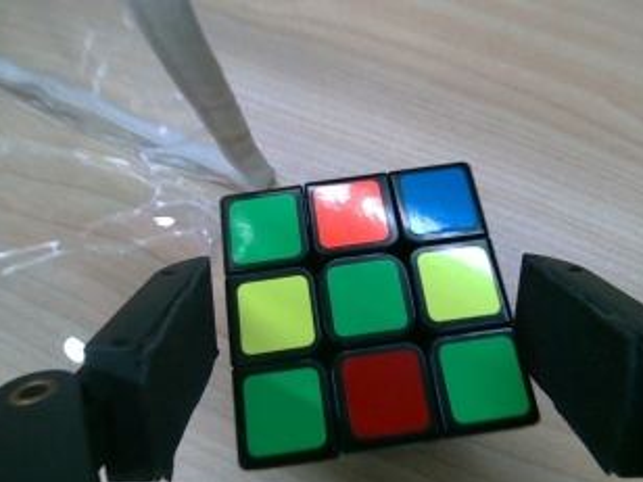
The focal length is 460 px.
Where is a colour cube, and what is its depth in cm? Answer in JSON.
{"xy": [376, 359], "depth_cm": 8.6}
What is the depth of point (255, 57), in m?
0.181
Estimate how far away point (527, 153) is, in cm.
16.4
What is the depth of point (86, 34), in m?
0.188
